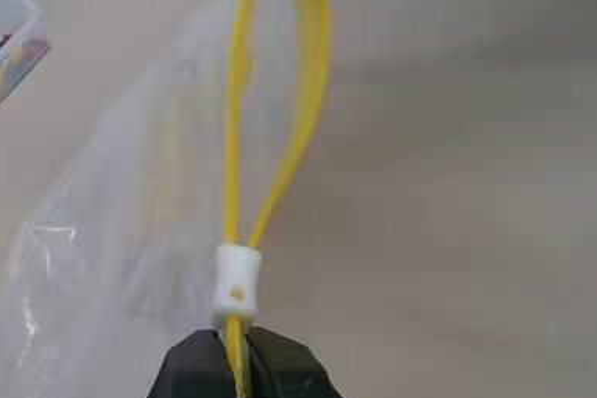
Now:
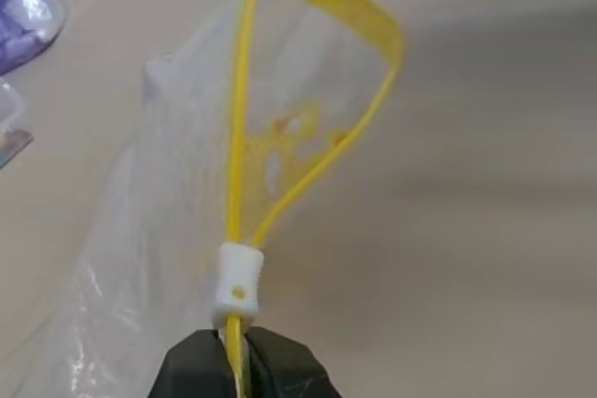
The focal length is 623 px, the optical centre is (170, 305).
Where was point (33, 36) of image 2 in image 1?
out of view
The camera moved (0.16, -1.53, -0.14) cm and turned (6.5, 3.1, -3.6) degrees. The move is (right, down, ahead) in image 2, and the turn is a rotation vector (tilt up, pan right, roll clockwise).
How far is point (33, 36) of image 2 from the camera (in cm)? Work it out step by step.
In image 1: out of view, so can't triangulate
Estimated depth ≈ 50.0 cm
